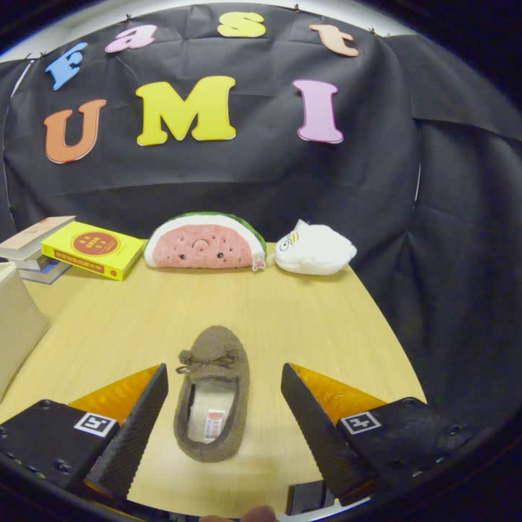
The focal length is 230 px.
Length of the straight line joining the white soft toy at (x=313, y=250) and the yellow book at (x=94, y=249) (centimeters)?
54.9 centimeters
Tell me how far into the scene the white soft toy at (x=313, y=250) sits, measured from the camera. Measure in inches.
19.7 inches
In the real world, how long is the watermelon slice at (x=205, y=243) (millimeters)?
272 millimeters
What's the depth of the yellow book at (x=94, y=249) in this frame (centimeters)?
54.4 centimeters
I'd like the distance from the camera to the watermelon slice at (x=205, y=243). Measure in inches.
21.2 inches
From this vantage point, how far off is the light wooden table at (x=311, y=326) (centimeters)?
38.5 centimeters
